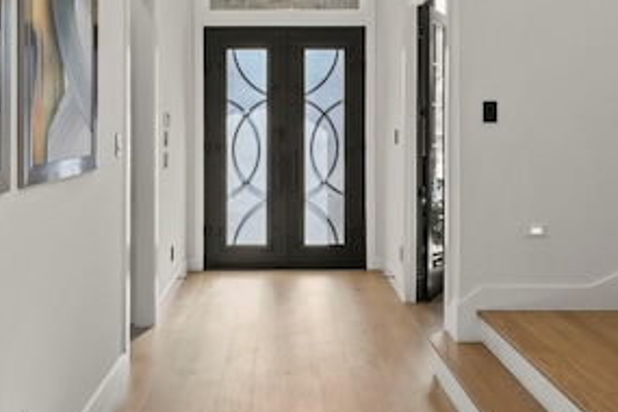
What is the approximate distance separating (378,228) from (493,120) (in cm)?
274

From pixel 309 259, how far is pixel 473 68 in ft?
10.1

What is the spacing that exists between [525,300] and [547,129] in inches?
35.9

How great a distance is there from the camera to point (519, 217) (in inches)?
160

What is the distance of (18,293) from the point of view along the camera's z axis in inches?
88.8

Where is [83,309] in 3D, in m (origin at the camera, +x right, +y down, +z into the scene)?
(-0.88, 0.39, 2.99)

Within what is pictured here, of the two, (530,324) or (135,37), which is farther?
(135,37)

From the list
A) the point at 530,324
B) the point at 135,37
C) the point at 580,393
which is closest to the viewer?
the point at 580,393

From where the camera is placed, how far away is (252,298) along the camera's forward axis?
5644mm

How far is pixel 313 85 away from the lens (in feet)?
21.2

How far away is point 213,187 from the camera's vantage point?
6.53m

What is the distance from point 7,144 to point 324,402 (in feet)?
6.63

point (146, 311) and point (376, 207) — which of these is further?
point (376, 207)

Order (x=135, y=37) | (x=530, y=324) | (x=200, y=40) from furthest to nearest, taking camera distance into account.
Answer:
(x=200, y=40) > (x=135, y=37) > (x=530, y=324)

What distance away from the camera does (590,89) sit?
3.97 metres

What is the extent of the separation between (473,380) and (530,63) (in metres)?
1.65

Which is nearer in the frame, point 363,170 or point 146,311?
point 146,311

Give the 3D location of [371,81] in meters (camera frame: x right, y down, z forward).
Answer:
(0.54, -1.07, 6.41)

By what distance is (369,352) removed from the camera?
4321 millimetres

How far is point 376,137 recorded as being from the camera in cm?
646

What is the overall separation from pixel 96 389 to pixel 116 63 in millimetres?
1442

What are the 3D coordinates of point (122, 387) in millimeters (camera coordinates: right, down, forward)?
(-866, 828, 3601)

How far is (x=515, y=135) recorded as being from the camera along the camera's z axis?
4.00 m
